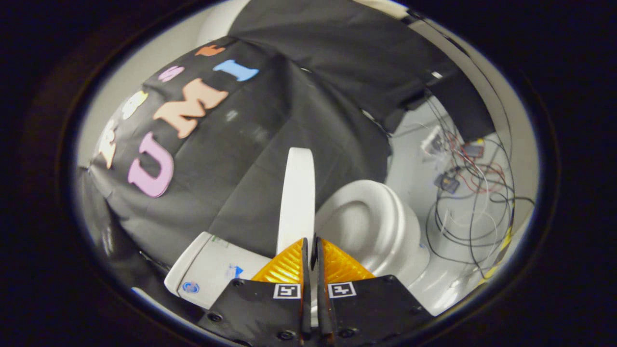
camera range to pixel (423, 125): 632 mm.
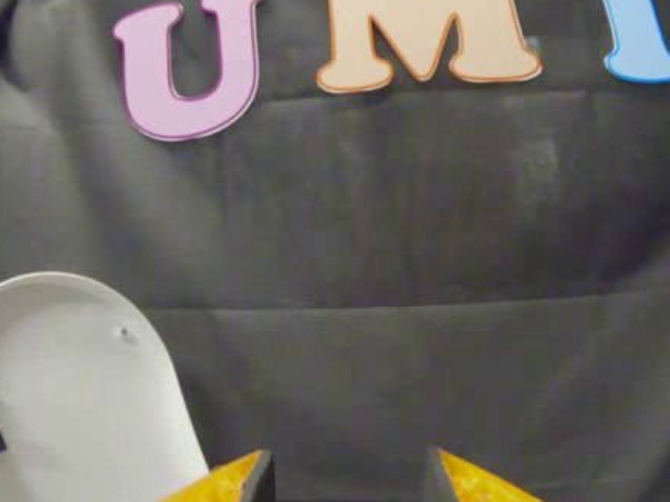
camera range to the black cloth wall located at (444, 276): 708 mm.
